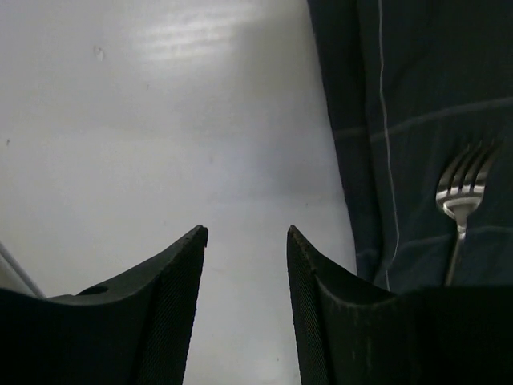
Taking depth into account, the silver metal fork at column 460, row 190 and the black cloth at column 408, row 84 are 7.4 centimetres apart.
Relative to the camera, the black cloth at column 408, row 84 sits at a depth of 15.3 centimetres.
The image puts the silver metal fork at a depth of 18.3 centimetres.
